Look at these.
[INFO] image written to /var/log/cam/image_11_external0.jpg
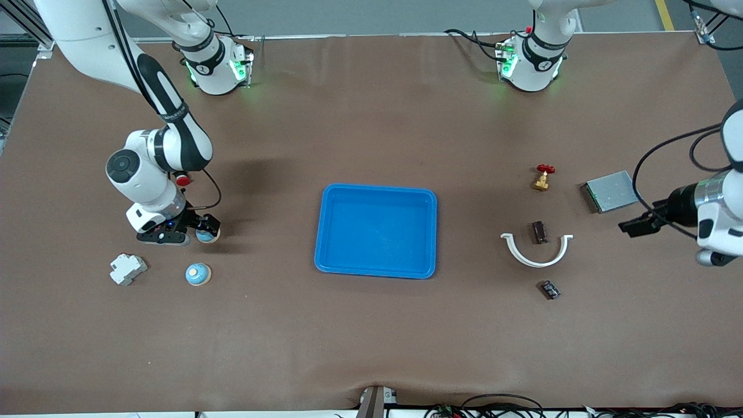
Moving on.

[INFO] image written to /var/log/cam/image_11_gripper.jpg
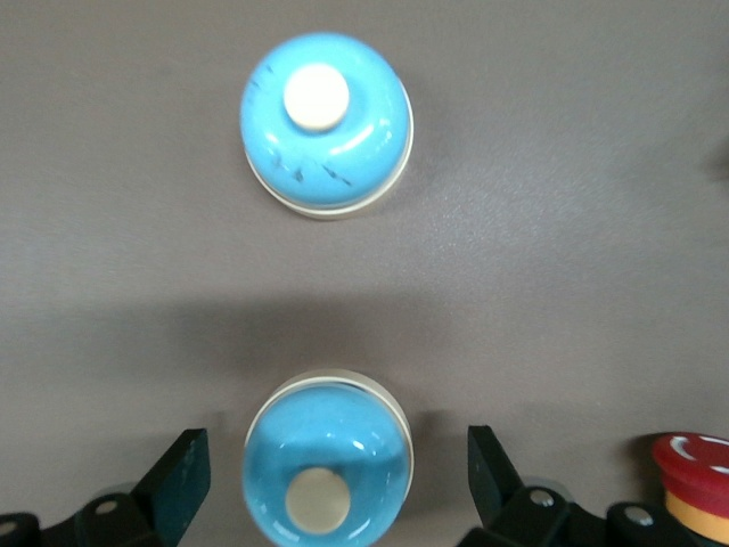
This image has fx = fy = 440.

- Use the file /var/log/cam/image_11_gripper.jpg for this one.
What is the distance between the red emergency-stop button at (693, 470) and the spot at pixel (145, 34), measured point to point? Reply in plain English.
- The straight-line distance between the red emergency-stop button at (693, 470) and the spot at pixel (145, 34) is 10 in.
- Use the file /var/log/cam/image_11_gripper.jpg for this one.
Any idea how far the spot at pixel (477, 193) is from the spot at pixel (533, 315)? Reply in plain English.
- Measured in 3D, the distance from the spot at pixel (477, 193) to the spot at pixel (533, 315) is 2 in.
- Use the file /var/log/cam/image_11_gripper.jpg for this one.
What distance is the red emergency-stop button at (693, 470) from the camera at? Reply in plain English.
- The distance between the lens and the red emergency-stop button at (693, 470) is 6 in.
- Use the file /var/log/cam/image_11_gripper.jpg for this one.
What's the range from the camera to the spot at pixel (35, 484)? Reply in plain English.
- The spot at pixel (35, 484) sits 7 in from the camera.
